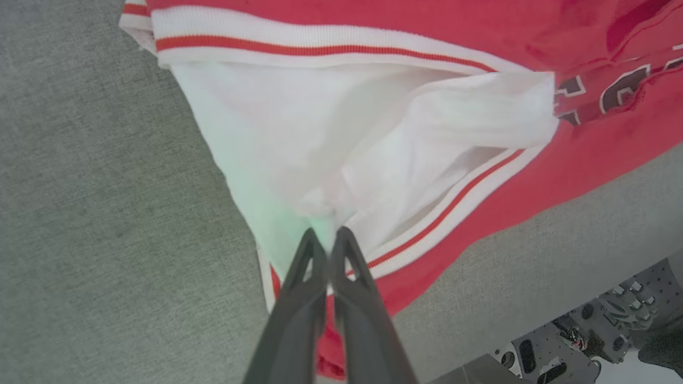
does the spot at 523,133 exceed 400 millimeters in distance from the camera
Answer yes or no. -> no
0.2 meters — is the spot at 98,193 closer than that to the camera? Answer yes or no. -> yes
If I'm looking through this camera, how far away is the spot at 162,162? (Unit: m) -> 0.157 meters
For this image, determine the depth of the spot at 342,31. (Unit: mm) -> 147 millimeters
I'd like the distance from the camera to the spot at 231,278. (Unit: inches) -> 7.0 inches
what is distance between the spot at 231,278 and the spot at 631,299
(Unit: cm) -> 64.5 centimeters
